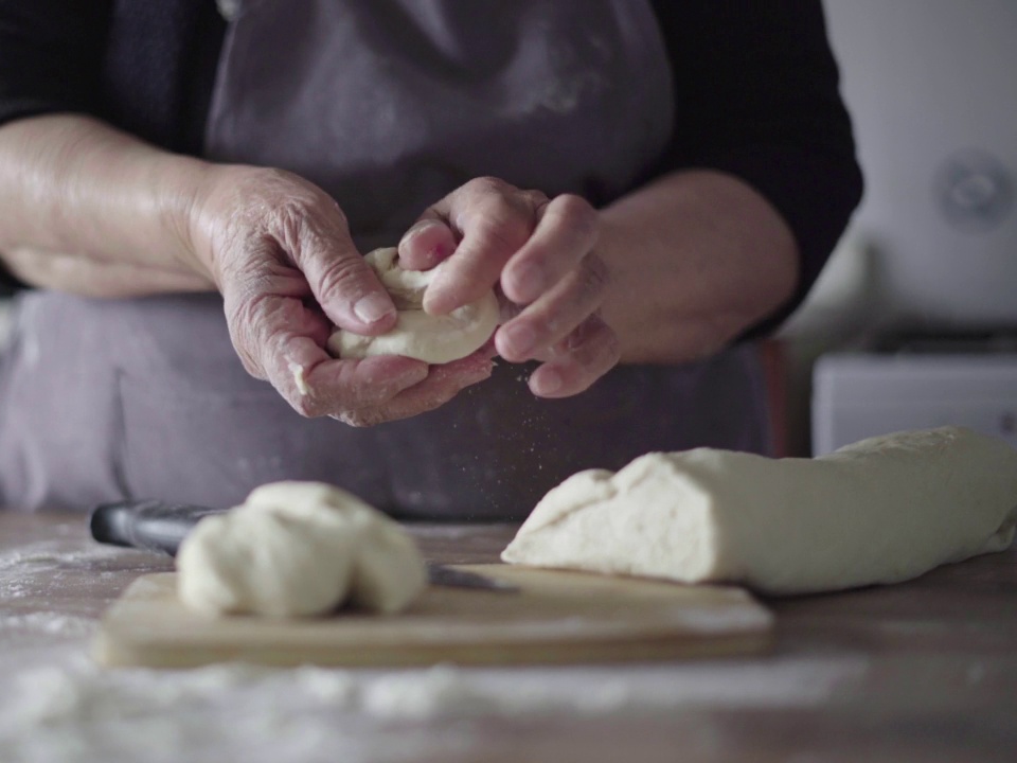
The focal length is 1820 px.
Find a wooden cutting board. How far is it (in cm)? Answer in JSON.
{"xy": [451, 624], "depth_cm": 66.8}
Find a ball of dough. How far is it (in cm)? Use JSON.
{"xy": [299, 555], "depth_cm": 66.8}
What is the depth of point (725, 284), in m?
1.01
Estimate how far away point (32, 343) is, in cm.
111.8
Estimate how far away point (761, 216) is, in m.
1.01
